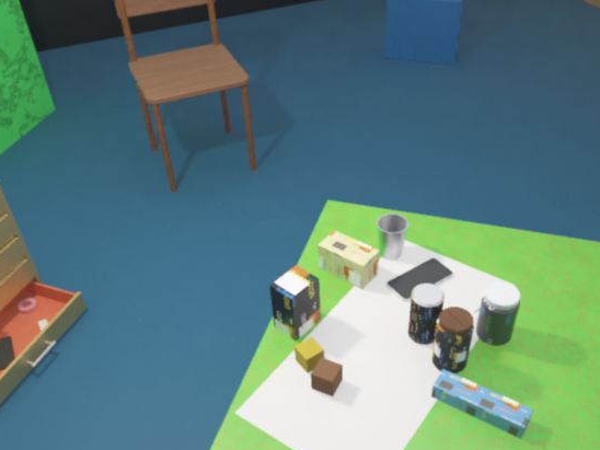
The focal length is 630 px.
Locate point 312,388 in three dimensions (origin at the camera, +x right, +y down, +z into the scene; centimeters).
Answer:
(2.5, 32.1, 123.3)

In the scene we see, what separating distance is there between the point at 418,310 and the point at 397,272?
0.245 meters

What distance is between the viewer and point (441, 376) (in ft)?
3.937

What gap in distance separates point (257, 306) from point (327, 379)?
44.58 inches

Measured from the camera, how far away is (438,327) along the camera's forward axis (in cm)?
119.7

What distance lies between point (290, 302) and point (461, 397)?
1.237ft

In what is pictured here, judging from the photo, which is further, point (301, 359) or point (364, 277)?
point (364, 277)

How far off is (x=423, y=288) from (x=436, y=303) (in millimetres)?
47

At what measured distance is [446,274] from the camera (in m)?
1.461

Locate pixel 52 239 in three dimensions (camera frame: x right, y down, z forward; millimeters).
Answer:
(-1021, 61, 2668)

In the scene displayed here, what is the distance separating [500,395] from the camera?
1.157 m

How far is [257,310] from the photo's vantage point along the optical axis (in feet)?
7.518

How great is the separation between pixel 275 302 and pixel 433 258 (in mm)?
424

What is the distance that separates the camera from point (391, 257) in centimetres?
151.3

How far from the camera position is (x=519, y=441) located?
1.120 meters

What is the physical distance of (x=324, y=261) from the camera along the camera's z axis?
58.30 inches

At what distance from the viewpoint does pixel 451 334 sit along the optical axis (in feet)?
3.851

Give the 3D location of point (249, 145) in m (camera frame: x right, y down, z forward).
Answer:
(-0.229, -0.360, 2.911)

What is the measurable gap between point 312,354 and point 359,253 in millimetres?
287
